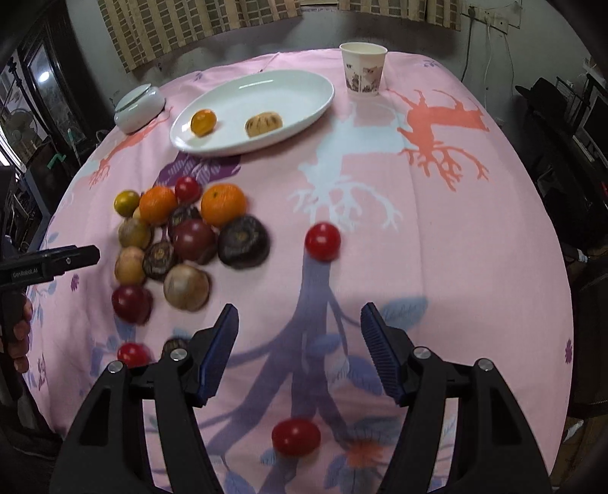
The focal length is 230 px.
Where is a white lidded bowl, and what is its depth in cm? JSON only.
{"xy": [139, 106], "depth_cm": 36.2}
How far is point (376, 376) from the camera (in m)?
0.143
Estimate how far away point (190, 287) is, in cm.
17.0
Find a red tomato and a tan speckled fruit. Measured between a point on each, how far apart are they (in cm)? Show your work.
Red tomato: at (322, 241), depth ≈ 17.7 cm
Tan speckled fruit: at (263, 124), depth ≈ 23.6 cm
Gap across the image ≈ 14.9 cm
Depth gap = 23.6 − 17.7 = 5.9 cm
Straight-line distance = √(gap across the image² + depth gap²) = √(14.9² + 5.9²) = 16.0 cm
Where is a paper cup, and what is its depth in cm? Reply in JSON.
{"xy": [363, 68], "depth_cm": 25.6}
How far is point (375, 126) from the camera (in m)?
0.258
